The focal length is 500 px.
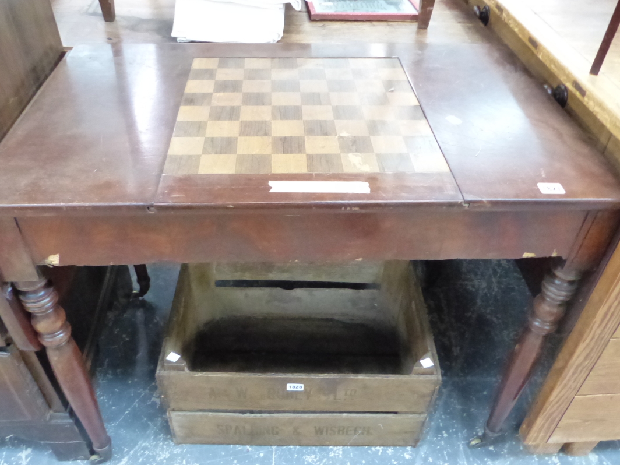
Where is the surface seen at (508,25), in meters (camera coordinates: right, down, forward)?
(0.45, -0.47, 1.13)

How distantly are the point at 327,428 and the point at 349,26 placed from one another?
975mm

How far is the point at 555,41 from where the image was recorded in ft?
3.22

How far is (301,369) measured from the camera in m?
1.24

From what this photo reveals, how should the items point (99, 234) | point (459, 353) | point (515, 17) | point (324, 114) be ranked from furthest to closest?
point (459, 353), point (515, 17), point (324, 114), point (99, 234)

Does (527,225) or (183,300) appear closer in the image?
(527,225)

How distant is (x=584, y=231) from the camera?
77cm

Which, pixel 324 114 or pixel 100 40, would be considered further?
pixel 100 40

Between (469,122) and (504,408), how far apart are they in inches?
24.5

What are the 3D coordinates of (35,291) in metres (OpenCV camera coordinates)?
(-0.44, 0.09, 0.79)

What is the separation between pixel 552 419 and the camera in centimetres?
106

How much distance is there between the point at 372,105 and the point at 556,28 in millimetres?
476

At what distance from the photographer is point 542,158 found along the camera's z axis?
78 centimetres

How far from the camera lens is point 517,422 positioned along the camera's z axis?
1243 millimetres

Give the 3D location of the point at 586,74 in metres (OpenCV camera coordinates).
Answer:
(0.47, -0.27, 0.86)

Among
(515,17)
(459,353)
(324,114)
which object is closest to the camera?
(324,114)

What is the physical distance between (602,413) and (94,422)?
1054mm

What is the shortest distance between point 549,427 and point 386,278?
1.58 ft

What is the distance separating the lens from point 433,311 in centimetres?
152

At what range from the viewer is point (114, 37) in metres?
1.15

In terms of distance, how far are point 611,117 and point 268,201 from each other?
1.74 feet

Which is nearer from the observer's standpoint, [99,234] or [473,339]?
[99,234]

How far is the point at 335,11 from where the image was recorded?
129 centimetres
